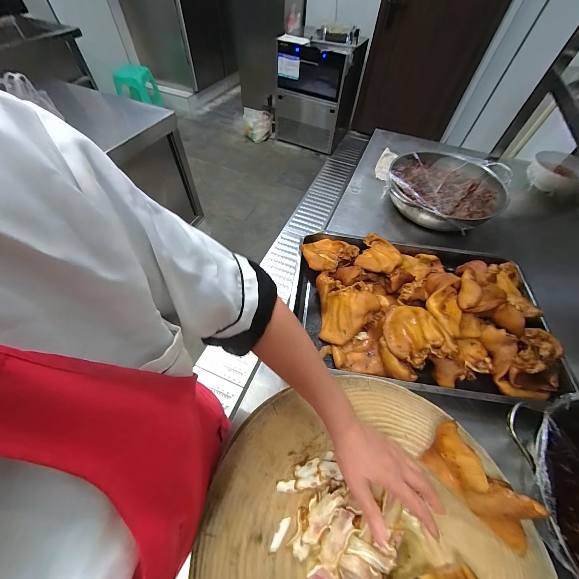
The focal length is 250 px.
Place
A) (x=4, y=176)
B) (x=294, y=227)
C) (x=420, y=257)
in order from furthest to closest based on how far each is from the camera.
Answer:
1. (x=294, y=227)
2. (x=420, y=257)
3. (x=4, y=176)

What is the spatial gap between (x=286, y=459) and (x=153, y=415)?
27.0 cm

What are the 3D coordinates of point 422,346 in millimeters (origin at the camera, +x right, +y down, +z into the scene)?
(263, 112, 490)

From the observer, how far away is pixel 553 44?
3.952ft

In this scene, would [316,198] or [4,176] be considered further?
[316,198]

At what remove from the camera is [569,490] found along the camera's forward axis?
1.394ft

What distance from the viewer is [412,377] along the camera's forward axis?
0.48 m

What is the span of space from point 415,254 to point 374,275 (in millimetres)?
164

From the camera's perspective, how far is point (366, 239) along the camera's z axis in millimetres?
671

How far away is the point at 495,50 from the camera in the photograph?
1757 millimetres

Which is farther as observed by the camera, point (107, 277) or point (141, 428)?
point (141, 428)

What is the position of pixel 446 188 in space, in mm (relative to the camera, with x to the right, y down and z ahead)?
(512, -330, 811)

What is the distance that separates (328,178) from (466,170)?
63.98 inches

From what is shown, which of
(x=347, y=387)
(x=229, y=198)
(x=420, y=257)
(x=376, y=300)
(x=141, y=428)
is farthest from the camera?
(x=229, y=198)

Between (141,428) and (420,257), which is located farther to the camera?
(420,257)

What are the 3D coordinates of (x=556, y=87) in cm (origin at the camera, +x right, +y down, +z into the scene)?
(91.8, -69.5, 85.3)

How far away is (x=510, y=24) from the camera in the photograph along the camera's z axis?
157.6cm

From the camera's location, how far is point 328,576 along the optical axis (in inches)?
12.23

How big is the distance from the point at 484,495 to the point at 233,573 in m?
0.34

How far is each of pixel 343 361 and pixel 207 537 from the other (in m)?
0.35

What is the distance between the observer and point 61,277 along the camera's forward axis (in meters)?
0.14

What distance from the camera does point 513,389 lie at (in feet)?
1.62

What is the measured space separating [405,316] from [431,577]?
0.37m
